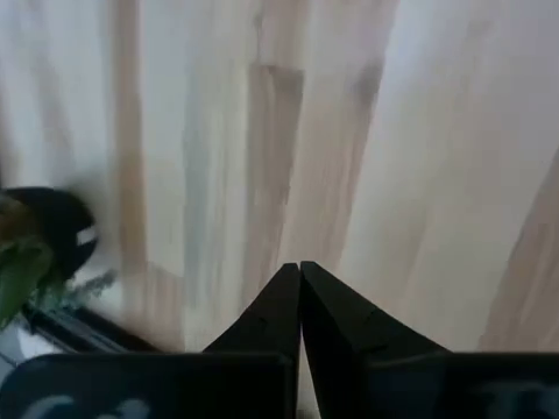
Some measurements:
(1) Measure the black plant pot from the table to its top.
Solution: 53 millimeters
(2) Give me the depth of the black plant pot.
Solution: 338 millimeters
